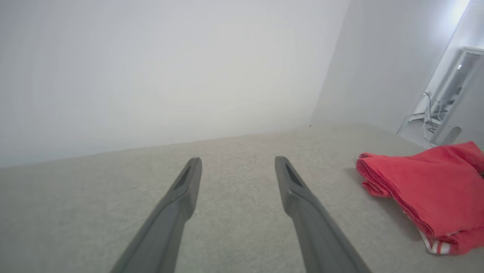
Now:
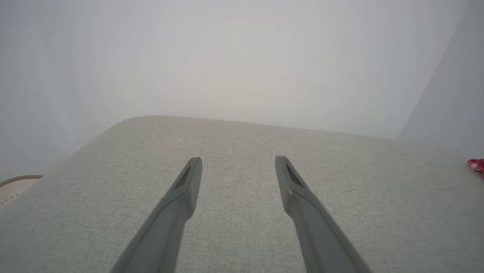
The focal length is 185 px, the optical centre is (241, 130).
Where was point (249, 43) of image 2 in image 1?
[104, 25]
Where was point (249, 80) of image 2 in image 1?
[124, 84]
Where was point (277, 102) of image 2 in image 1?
[178, 108]
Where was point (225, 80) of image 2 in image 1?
[81, 90]
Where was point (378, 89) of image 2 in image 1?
[294, 73]
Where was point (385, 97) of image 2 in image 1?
[302, 81]
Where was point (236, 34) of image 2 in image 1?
[75, 10]
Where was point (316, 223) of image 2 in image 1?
on the gripper
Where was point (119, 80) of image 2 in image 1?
out of view
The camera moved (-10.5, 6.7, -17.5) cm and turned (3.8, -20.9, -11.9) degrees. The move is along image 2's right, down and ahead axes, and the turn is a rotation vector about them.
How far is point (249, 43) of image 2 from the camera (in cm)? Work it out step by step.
Match in image 1: (104, 25)
Lens distortion: too large to triangulate
Estimated depth ≈ 60.2 cm
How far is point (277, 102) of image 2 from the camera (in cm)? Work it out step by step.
Match in image 1: (178, 108)
Lens distortion: small
Corrected for the turn = (178, 108) rotated by (-3.8, 20.9, 11.9) degrees = (252, 116)
Parallax in x = 252 − 277 = -25 px
Pixels from centre = 252 − 241 = 11 px
Depth = (focal length × move right − pixels from centre × move ahead) ÷ parallax = (185 × (-10.5) − 11 × (-17.5)) ÷ (-25) = (-1942.5 − (-192.5)) ÷ (-25) = -1750 ÷ (-25) = 70.0 cm
